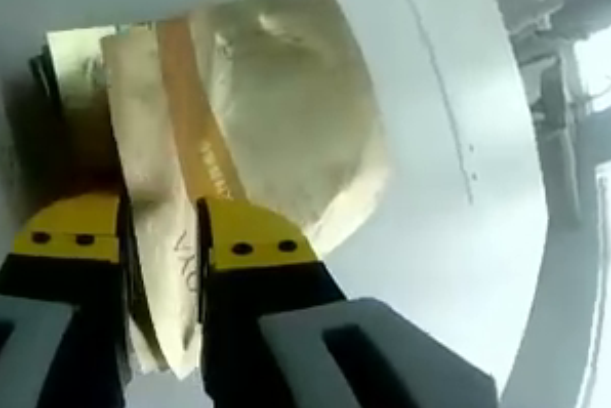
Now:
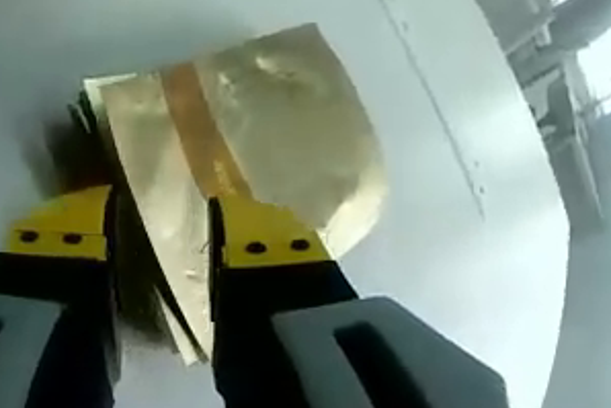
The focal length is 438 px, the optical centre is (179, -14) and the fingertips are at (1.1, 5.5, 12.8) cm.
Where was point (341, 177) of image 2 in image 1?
[341, 159]
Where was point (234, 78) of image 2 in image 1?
[232, 39]
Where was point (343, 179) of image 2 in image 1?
[343, 161]
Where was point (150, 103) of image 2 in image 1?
[143, 63]
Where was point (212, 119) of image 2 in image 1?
[202, 86]
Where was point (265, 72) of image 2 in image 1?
[269, 34]
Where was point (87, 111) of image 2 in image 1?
[47, 68]
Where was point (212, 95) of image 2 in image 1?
[205, 57]
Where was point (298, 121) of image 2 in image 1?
[300, 94]
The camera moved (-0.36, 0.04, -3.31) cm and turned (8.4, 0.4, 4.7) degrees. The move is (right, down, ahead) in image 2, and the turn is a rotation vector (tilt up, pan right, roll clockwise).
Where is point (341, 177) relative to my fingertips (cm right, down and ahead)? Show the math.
Match in image 1: (341, 159)
Lens distortion: too large to triangulate
Estimated depth ≈ 20.4 cm
Right of the camera ≈ 8.5 cm
Down from the camera ≈ 10.1 cm
Offset = (right, down, depth) - fingertips = (8.5, 10.1, 20.4) - (1.1, 5.5, 12.8) = (7.4, 4.6, 7.6) cm
Between the fingers? no
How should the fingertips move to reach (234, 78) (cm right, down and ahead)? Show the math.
Match in image 1: (232, 39)
Lens distortion: too large to triangulate
Estimated depth ≈ 19.9 cm
Right of the camera = (x - centre x) · depth / focal length = (234 - 179) · 19.9 / 438 = 2.5 cm
Down from the camera = (y - centre y) · depth / focal length = (78 - (-14)) · 19.9 / 438 = 4.2 cm
Offset = (right, down, depth) - fingertips = (2.5, 4.2, 19.9) - (1.1, 5.5, 12.8) = (1.4, -1.3, 7.1) cm
Between the fingers? no
